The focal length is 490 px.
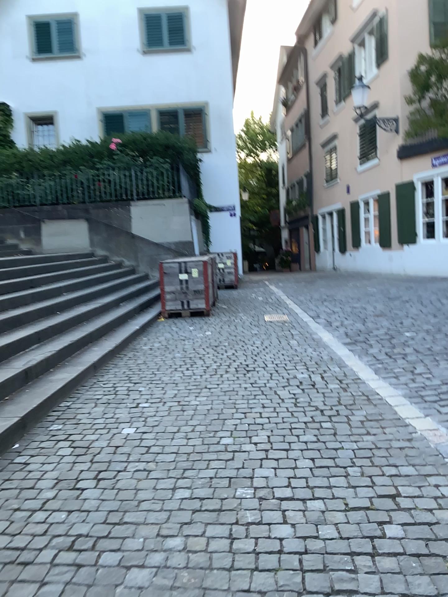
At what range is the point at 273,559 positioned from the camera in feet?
6.52

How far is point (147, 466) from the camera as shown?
284cm

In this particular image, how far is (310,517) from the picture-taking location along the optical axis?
225 centimetres

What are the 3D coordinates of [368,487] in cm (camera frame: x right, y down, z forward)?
(74, 99, 250)

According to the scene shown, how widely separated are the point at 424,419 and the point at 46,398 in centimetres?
283

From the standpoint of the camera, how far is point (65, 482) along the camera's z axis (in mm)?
2682

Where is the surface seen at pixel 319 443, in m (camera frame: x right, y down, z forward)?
(0.60, 0.94, 3.07)

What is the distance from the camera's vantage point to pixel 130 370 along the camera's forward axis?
4.91m

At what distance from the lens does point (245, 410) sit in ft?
12.3

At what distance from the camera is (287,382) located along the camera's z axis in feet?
14.5

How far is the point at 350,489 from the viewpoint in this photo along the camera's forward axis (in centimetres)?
248

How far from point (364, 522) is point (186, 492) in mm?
879

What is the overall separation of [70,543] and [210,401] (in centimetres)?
194

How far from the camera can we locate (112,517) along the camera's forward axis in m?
2.33

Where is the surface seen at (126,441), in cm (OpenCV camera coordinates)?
(-63, 97, 323)

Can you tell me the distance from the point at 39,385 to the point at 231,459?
1.98m
